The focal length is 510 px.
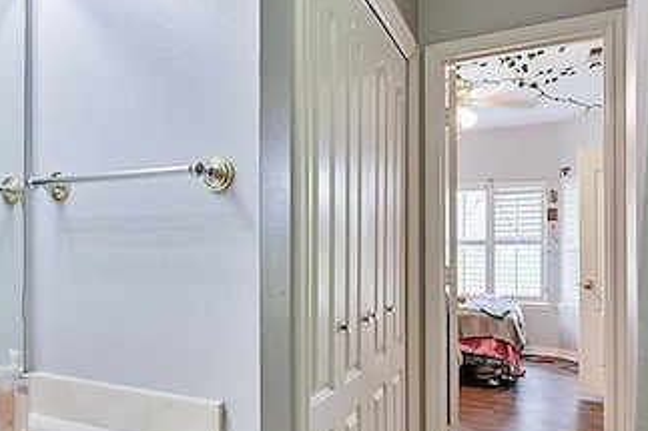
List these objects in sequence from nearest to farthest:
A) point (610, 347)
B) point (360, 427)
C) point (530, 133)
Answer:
point (360, 427) → point (610, 347) → point (530, 133)

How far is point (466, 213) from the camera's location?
22.9ft

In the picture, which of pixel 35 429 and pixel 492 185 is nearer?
pixel 35 429

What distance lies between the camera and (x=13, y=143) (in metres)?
1.26

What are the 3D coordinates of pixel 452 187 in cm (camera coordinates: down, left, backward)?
(-12, -57, -259)

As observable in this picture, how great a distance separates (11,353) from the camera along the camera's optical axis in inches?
44.6

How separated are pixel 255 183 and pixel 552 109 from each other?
224 inches

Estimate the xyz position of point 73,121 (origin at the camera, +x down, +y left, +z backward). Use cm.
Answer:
(-24, 64, -123)

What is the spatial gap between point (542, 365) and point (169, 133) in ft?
19.0

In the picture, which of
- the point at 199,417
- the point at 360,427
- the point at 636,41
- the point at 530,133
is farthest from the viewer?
the point at 530,133

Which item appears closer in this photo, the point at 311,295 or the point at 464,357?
the point at 311,295

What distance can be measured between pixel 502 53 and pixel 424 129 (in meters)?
0.45

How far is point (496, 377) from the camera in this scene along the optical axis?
4.97m

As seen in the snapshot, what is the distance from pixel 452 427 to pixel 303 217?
1.82 m

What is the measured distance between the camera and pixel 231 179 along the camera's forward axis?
3.45ft

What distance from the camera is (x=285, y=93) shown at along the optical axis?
112cm

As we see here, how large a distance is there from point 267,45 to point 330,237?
0.54 m

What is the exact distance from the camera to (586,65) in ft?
14.2

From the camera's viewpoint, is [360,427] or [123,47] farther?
[360,427]

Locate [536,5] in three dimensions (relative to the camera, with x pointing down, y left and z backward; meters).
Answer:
(-0.88, -0.86, -2.42)

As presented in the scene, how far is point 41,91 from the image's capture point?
4.19 ft

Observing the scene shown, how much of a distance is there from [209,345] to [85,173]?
0.54m

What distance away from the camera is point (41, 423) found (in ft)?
3.73
